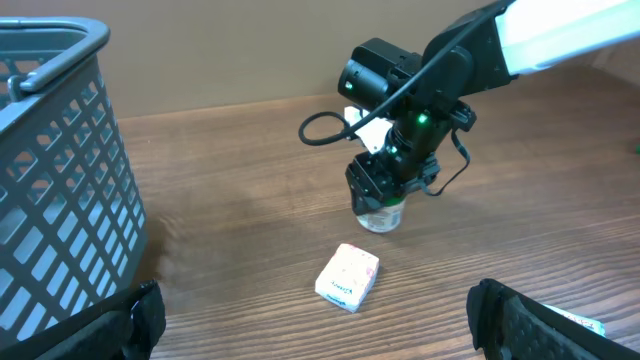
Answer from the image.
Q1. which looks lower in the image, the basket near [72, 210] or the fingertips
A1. The fingertips

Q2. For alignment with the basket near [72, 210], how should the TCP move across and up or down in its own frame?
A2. 21.4 centimetres left and 7.2 centimetres down

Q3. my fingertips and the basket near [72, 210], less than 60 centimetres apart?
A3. Yep

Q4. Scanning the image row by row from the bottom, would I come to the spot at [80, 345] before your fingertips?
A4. Yep

